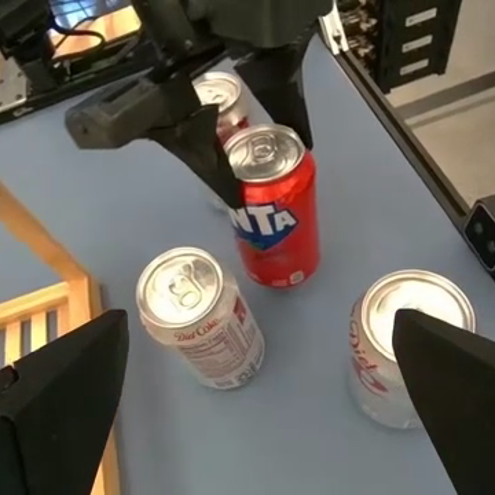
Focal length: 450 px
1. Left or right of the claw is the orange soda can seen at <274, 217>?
Right.
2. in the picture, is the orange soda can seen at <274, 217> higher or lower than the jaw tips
Higher.
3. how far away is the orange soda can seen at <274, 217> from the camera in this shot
Approximately 30 cm.
